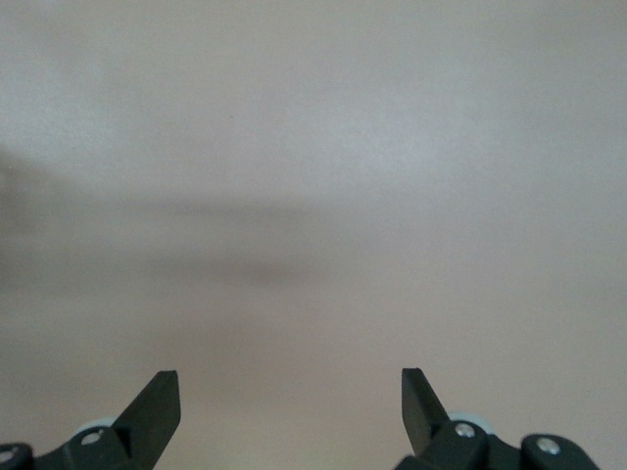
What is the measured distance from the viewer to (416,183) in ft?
1.903

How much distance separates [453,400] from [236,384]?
0.372 meters

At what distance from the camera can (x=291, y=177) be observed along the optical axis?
58.5 cm

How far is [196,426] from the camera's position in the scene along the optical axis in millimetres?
660

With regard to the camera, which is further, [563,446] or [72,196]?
[72,196]

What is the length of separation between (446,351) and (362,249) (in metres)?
0.224

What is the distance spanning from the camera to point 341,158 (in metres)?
0.576

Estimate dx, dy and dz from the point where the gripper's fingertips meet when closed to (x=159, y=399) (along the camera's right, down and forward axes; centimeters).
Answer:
(-4.4, -0.3, -3.3)

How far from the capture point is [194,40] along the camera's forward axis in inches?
21.60

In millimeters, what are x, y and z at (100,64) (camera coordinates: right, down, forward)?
(-320, -256, 557)

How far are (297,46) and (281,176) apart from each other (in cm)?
18.9

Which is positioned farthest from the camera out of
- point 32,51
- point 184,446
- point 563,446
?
point 184,446

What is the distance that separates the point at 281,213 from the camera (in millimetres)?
596

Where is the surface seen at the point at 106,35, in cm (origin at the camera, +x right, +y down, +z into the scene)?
(-30.7, -29.4, 54.9)

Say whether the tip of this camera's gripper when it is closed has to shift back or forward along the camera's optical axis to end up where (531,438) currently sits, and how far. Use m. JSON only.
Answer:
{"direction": "back", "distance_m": 0.064}

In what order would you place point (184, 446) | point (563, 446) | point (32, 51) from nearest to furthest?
point (563, 446) < point (32, 51) < point (184, 446)

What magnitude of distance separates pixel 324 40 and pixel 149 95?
27.3cm

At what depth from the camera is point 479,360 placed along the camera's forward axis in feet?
2.067

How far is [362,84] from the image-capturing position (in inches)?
21.84

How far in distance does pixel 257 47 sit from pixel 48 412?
0.706 meters

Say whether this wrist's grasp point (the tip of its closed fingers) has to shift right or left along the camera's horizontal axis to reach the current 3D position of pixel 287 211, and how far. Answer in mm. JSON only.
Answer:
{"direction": "left", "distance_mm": 34}

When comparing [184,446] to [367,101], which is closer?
[367,101]

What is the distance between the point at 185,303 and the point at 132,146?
26.2 centimetres

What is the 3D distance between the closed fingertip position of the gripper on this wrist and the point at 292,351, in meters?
0.492

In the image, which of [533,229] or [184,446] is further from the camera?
[184,446]

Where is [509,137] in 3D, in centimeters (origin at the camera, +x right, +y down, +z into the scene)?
(29.0, -14.8, 56.2)

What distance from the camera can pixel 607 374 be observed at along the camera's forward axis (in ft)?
2.058
